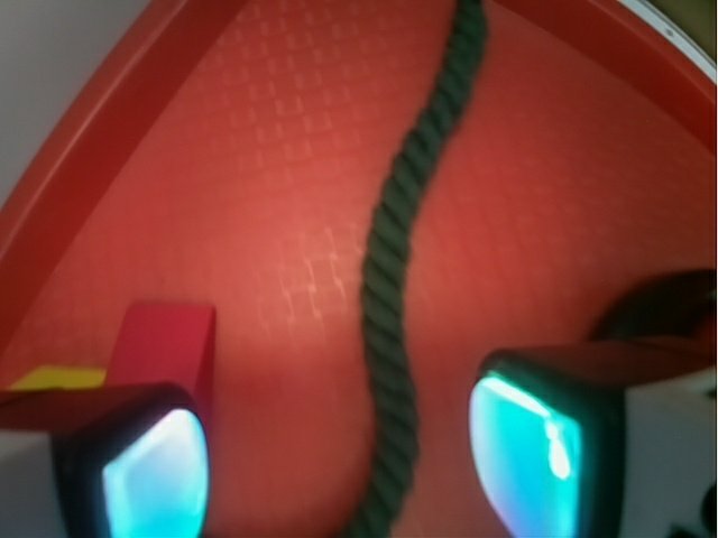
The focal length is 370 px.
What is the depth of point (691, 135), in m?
0.120
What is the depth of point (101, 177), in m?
0.124
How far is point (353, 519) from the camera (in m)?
0.106
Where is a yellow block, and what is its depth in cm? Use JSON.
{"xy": [46, 376], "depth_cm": 11.8}
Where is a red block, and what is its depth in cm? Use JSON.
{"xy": [165, 341], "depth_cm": 11.4}
